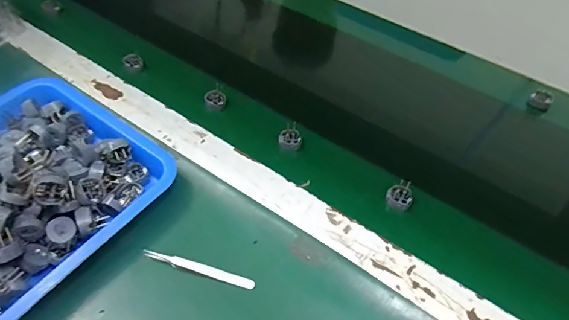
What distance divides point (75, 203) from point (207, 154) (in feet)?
0.514

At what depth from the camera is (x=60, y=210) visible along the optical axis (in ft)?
1.394

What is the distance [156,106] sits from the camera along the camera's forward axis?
58.2cm

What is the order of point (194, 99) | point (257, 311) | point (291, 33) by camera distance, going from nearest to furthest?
point (257, 311), point (194, 99), point (291, 33)

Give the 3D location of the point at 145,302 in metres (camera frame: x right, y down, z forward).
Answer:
(-0.134, 0.137, 0.415)

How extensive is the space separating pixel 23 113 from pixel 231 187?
287mm

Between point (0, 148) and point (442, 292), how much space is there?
483mm

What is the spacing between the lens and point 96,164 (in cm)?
46.8

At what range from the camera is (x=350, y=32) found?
4.186 ft

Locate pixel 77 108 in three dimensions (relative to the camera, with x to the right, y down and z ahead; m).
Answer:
(-0.258, -0.064, 0.535)

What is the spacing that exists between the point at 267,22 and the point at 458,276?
1.006 metres

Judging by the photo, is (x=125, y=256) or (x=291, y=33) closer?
(x=125, y=256)

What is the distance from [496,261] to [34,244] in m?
0.490

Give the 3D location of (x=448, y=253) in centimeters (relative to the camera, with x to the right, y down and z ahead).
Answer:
(19.0, 10.8, 50.2)

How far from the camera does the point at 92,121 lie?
529mm

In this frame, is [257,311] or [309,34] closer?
[257,311]

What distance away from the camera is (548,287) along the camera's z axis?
1.525ft

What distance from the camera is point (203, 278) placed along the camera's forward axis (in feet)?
1.424

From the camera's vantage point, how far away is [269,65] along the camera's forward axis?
1.402 metres

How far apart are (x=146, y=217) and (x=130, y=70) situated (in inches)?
10.84

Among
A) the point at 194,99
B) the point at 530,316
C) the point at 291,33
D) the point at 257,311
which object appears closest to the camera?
the point at 257,311

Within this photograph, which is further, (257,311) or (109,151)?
(109,151)

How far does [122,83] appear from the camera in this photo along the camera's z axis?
0.612m
